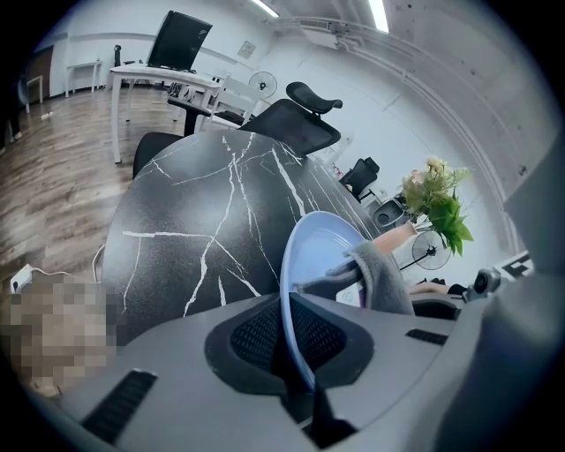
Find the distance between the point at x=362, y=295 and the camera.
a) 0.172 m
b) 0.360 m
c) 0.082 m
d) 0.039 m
c) 0.082 m
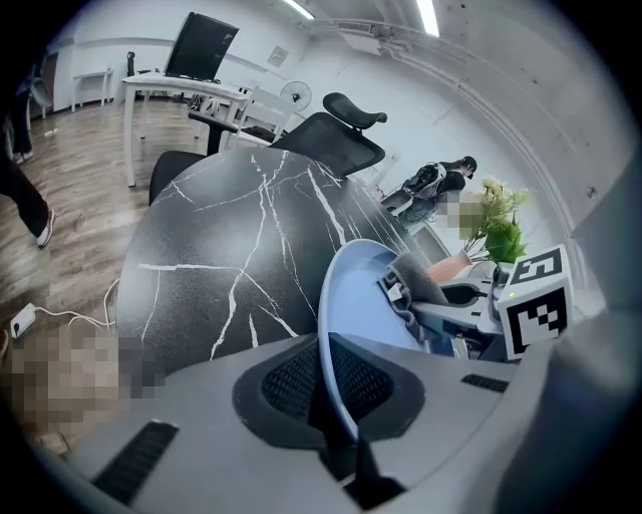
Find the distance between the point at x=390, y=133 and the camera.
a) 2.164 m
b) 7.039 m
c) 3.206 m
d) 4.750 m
a) 2.164 m
